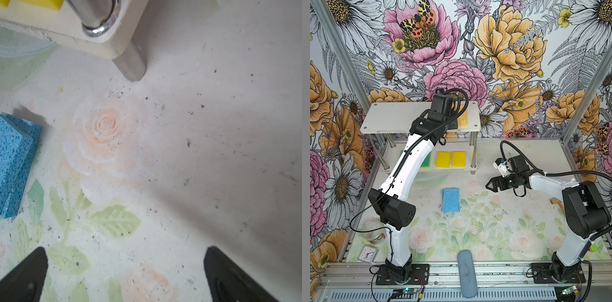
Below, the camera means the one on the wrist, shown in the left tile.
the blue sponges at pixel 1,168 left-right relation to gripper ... Left.
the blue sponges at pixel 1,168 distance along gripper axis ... 11.9cm.
